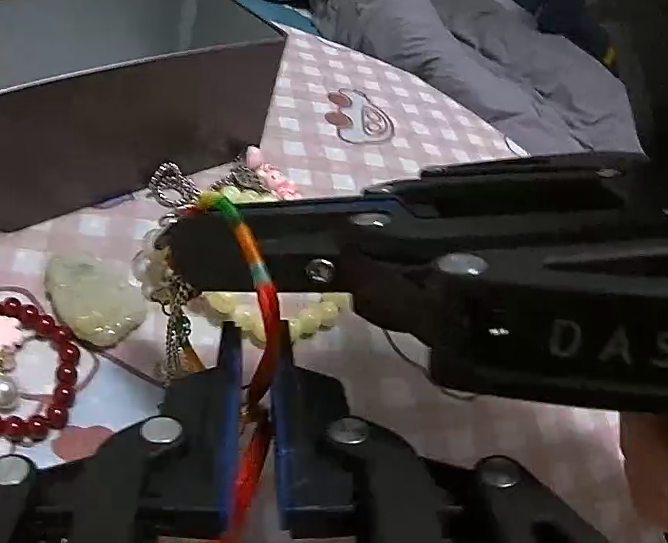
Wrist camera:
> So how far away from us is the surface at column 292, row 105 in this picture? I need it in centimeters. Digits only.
29
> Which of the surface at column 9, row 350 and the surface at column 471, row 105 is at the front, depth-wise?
surface at column 9, row 350
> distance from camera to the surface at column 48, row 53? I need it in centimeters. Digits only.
21
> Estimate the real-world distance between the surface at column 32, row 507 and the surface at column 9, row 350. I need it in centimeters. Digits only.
10
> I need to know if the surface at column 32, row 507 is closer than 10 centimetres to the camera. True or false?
True
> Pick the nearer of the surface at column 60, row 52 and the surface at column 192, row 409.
surface at column 192, row 409
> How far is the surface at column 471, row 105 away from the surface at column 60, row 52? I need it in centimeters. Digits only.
66
